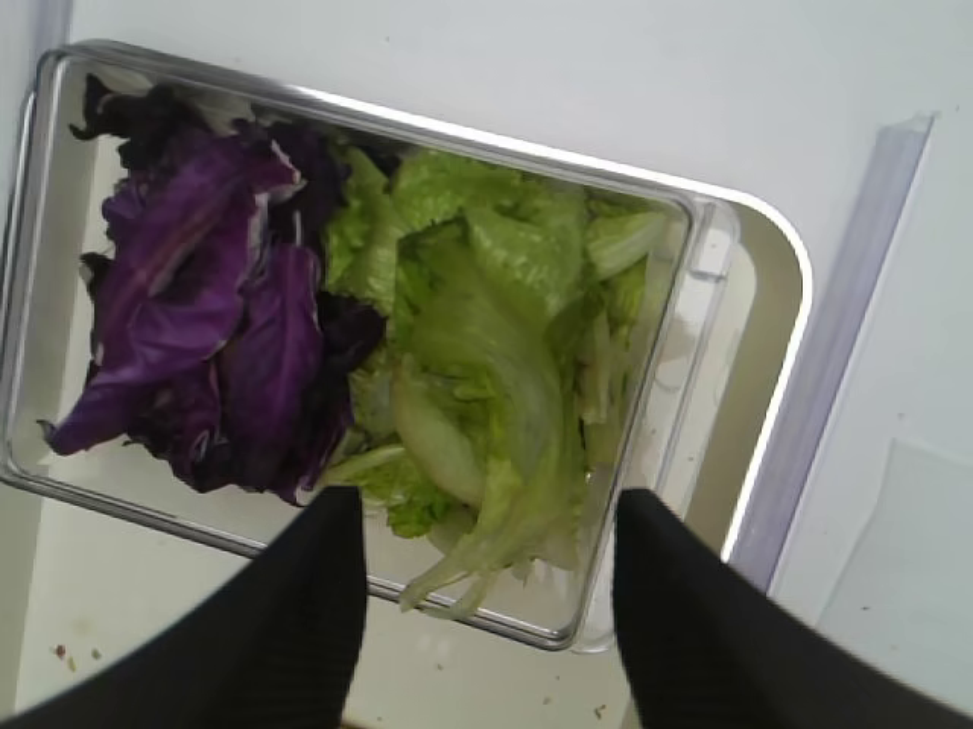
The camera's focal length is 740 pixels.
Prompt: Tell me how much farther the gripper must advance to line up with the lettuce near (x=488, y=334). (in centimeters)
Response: 9.5 cm

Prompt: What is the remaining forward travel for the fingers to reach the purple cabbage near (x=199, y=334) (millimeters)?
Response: 124 mm

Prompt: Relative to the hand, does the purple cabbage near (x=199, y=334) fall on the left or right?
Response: left

